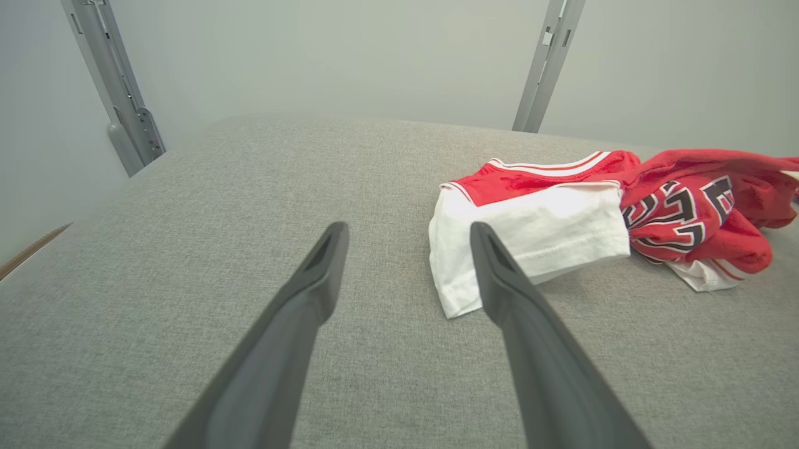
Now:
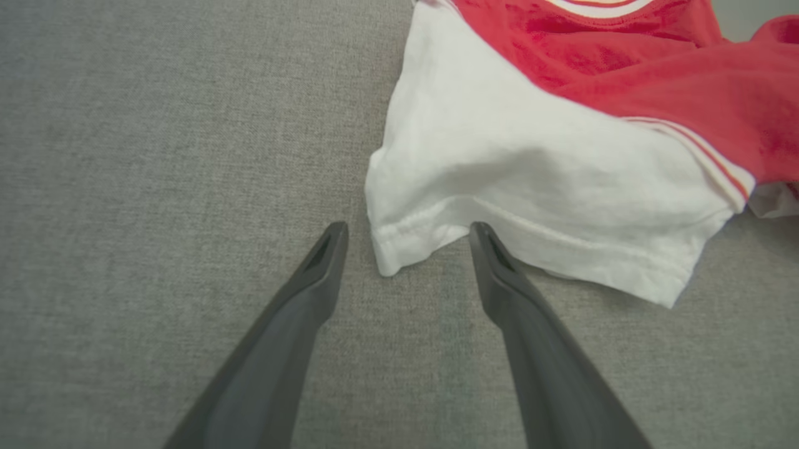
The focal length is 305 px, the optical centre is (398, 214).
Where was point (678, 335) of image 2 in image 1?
[642, 366]
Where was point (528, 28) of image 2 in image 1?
[517, 187]
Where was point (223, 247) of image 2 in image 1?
[363, 308]
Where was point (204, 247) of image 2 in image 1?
[354, 308]
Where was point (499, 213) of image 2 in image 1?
hidden
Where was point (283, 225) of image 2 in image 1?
[393, 297]
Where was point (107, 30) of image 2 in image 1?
[290, 201]
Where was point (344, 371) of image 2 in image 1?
[431, 375]
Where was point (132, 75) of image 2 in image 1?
[308, 224]
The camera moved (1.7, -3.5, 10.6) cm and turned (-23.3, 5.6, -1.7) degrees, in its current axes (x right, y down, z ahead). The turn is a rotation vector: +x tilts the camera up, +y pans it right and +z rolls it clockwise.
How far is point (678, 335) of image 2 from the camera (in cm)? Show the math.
Same point in image 1: (642, 366)
Lens distortion: too large to triangulate
Depth by eye ~ 12.5 cm
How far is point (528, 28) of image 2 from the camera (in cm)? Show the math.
Same point in image 1: (517, 187)
Lens distortion: small
Corrected for the turn = (517, 187) rotated by (23.3, -5.6, 1.7) degrees = (499, 57)
Disparity in x = 499 - 528 = -29 px
Pixels from centre = 499 - 398 = 101 px
Depth = (focal length * move right - pixels from centre * move ahead) / disparity = (305 * 1.7 - 101 * 10.6) / (-29) = (518.5 - 1070.6) / (-29) = -552.1 / (-29) = 19.0 cm
